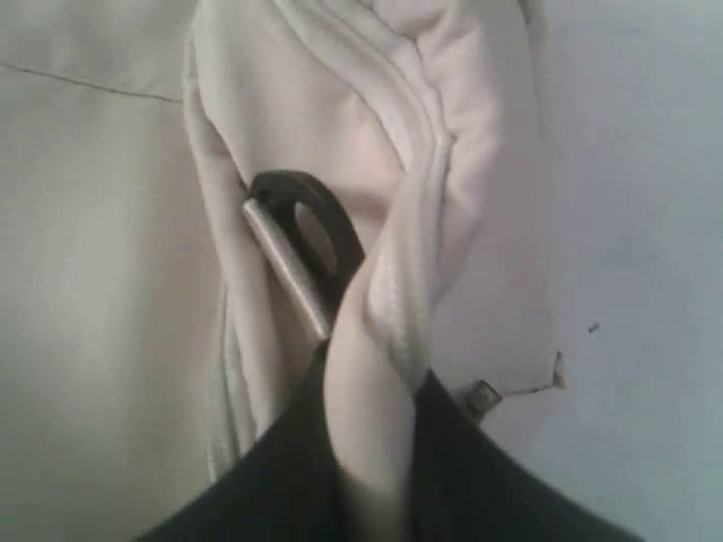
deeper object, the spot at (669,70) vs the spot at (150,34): The spot at (669,70)
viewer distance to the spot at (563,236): 33.9 centimetres
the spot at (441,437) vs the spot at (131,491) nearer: The spot at (441,437)
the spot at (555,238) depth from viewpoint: 33.7 centimetres
